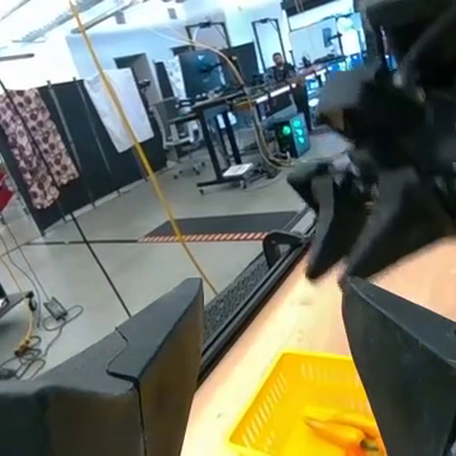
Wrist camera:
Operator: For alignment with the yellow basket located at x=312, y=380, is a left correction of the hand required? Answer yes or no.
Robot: No.
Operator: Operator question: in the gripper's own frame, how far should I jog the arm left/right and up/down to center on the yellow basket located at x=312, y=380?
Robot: Right 5.6 centimeters, then down 19.5 centimeters.
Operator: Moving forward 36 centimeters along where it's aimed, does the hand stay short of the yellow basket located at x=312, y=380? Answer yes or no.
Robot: No.
